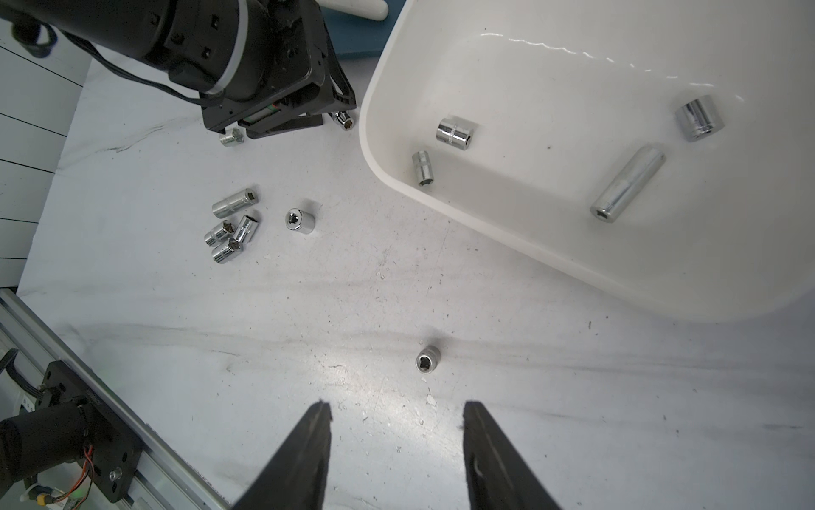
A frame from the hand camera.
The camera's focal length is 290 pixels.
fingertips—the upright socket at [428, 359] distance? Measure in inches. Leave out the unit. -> 4.8
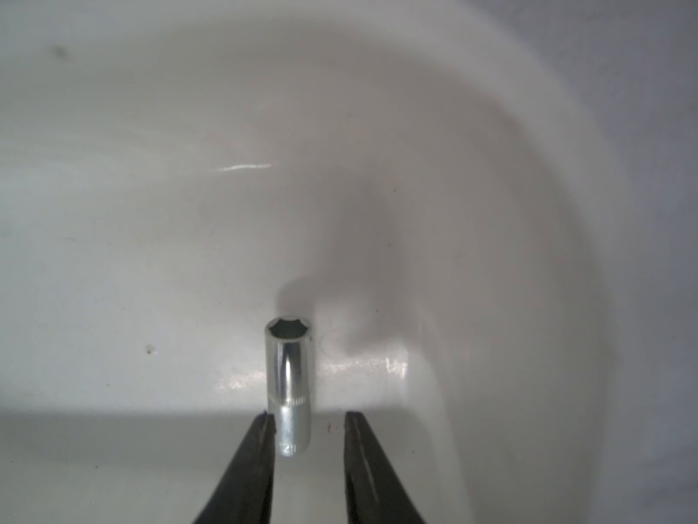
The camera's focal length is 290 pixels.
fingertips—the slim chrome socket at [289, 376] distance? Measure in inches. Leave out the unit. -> 0.8
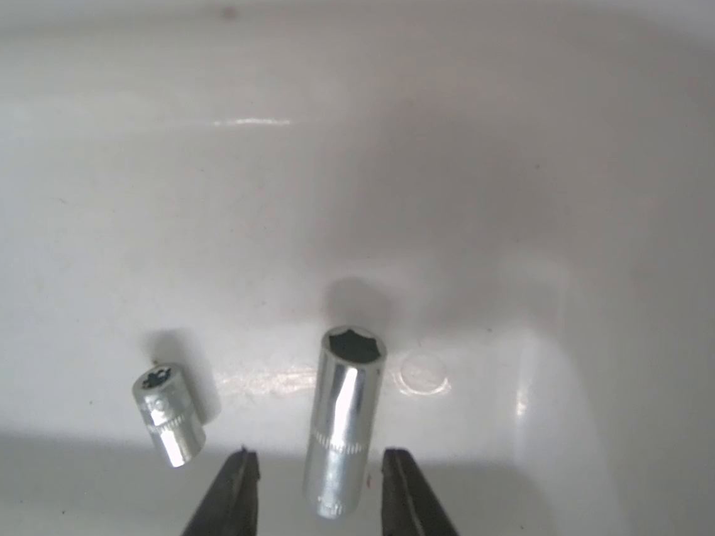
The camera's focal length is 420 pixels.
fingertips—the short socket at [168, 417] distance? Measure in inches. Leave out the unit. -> 2.2
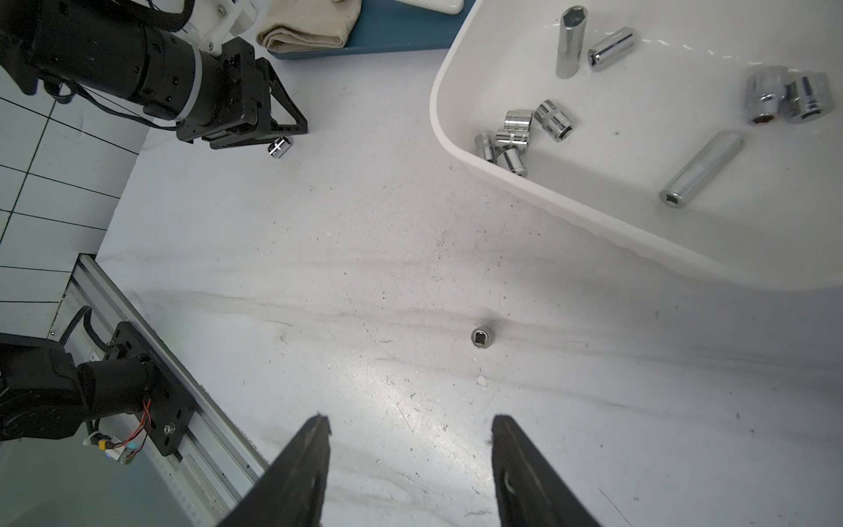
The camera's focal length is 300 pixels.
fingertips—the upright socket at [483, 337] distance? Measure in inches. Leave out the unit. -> 5.4
